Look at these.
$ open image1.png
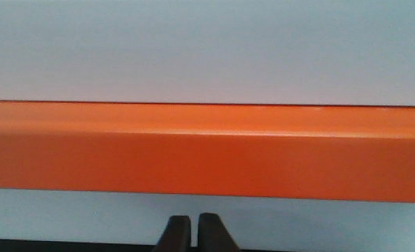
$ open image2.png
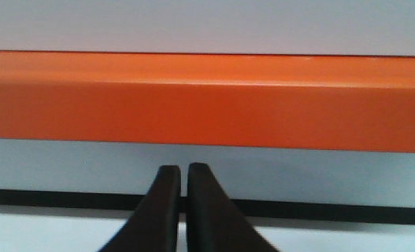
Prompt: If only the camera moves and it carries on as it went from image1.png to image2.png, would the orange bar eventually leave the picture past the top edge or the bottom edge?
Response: the top edge

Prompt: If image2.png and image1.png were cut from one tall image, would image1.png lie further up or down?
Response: up

